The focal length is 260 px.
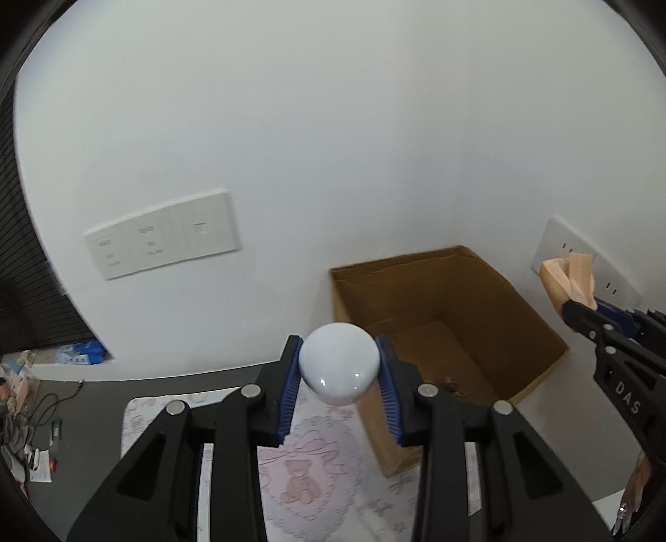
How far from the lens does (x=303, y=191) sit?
32.0 cm

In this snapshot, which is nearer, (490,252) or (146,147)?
(146,147)

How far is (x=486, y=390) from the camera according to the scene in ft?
1.34

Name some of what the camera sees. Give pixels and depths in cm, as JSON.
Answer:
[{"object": "pink patterned mat", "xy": [312, 467], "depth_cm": 33.7}, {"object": "box floor", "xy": [452, 382], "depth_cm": 43.6}, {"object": "glossy white ball", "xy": [339, 369], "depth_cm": 10.6}, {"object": "open cardboard box", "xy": [433, 267], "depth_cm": 46.6}]

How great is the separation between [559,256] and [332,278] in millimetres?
334

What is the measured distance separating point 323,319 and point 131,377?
502 millimetres

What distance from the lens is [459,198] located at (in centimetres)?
39.6

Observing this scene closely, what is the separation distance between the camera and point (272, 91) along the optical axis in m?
0.23

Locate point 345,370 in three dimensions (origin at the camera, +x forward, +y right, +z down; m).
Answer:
(0.105, 0.003, 0.041)

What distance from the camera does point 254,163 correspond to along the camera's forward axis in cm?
27.8

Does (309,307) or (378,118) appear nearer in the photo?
(378,118)

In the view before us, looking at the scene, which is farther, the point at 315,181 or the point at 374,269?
the point at 374,269

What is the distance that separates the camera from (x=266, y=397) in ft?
0.25

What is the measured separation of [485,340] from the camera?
426 millimetres

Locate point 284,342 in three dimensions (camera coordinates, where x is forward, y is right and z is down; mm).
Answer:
(486, -108, 131)

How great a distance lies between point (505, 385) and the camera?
0.37 meters

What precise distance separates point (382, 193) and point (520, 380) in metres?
0.40

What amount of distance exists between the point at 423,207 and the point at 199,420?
0.40 metres
